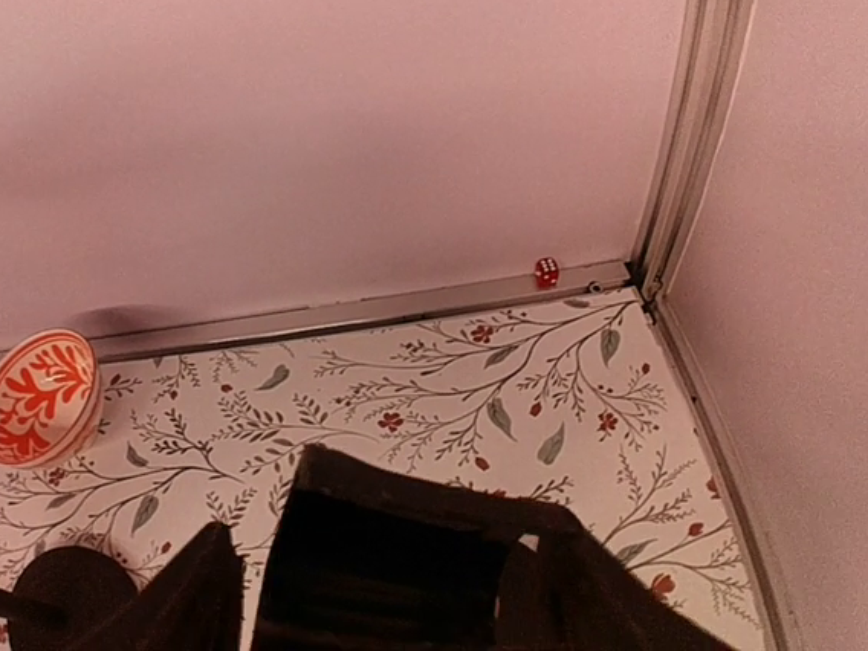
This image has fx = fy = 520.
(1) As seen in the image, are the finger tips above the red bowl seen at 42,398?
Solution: no
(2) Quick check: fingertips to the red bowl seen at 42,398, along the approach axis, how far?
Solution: around 21.6 centimetres
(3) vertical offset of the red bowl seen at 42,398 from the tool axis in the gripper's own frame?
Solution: down: 14.6 centimetres
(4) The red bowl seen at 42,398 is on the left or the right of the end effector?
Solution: left
